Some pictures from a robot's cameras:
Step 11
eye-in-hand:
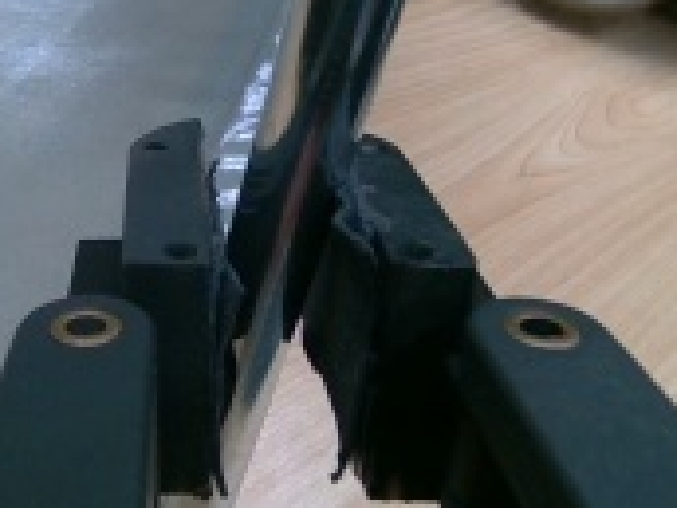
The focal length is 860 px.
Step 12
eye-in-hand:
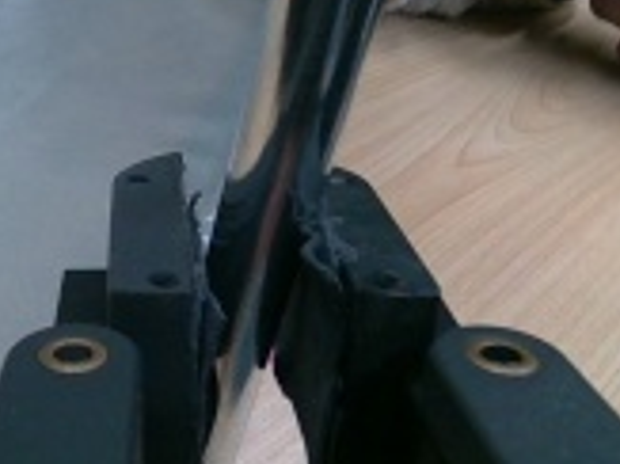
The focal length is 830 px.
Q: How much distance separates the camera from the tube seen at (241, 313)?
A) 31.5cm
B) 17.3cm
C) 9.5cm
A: C
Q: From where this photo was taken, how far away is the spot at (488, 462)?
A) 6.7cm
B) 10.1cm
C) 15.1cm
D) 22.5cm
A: A
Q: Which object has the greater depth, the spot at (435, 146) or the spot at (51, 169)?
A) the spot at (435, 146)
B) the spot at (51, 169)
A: A
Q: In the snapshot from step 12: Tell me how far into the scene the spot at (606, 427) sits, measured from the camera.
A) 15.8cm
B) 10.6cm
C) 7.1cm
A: C
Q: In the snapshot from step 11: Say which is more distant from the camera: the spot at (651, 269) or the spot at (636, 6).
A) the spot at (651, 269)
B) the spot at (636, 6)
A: B
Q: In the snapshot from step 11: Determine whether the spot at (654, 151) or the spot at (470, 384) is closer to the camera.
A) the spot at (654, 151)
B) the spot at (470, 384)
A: B
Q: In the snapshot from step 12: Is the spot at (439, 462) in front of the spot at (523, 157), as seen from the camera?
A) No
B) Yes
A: B
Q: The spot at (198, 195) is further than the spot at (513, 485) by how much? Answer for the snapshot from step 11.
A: 2.1cm
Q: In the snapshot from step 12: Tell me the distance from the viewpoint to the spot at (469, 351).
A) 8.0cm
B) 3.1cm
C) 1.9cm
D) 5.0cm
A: A
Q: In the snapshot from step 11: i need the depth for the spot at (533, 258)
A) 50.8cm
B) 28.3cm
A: B
